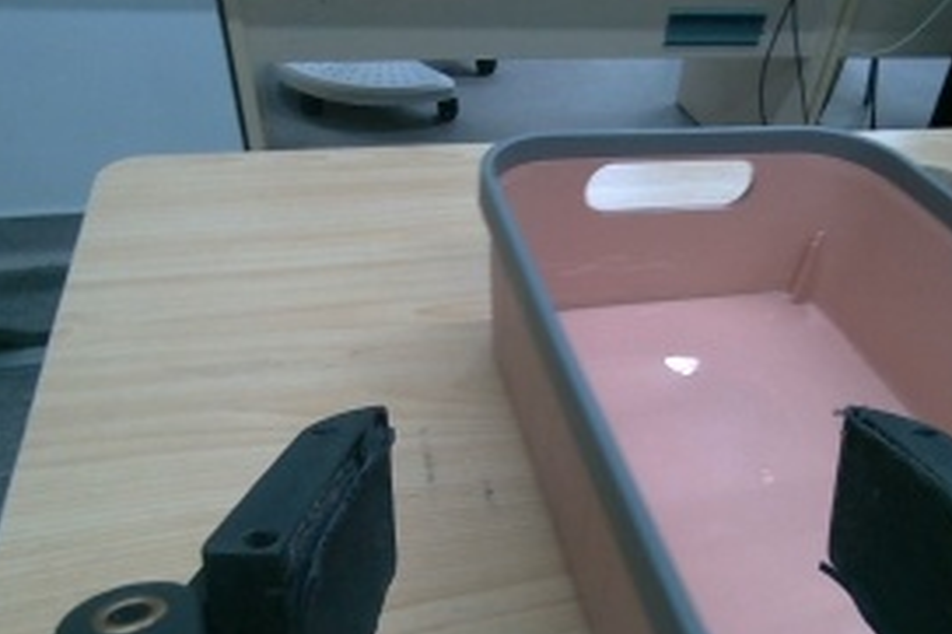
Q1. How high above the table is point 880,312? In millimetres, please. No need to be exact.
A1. About 29 millimetres

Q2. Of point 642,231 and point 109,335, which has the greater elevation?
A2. Point 642,231

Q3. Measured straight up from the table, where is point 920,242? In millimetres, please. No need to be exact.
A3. About 67 millimetres

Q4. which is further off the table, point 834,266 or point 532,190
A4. Point 532,190

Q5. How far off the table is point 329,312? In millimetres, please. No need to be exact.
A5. About 0 millimetres

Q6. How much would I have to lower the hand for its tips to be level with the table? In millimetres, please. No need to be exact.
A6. About 140 millimetres

